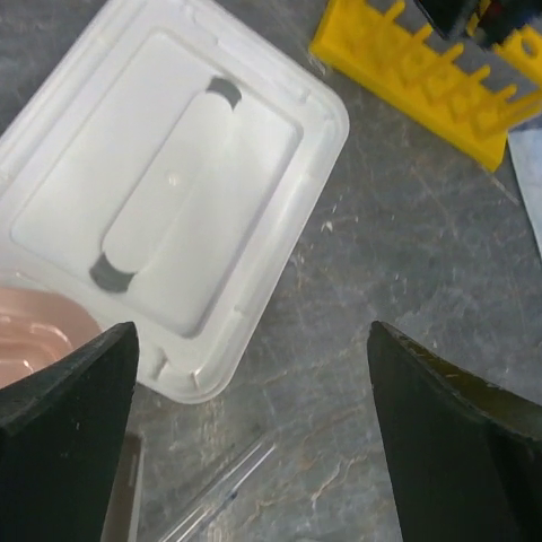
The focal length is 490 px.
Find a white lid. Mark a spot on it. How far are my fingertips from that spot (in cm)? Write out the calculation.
Where the fingertips would meet: at (252, 333), depth ≈ 14.9 cm
White lid: at (175, 136), depth ≈ 38.5 cm
Ahead = object depth - fingertip depth = 38.5 - 14.9 = 23.6 cm
Right of the fingertips ≈ -6.4 cm
Down from the fingertips ≈ -12.6 cm
Distance = √(ahead² + right² + down²) = √(23.6² + (-6.4)² + (-12.6)²) = 27.5 cm
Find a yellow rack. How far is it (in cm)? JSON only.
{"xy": [385, 57], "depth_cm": 46.8}
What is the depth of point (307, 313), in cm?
40.8
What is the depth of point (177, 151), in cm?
38.3
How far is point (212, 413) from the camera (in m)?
0.364
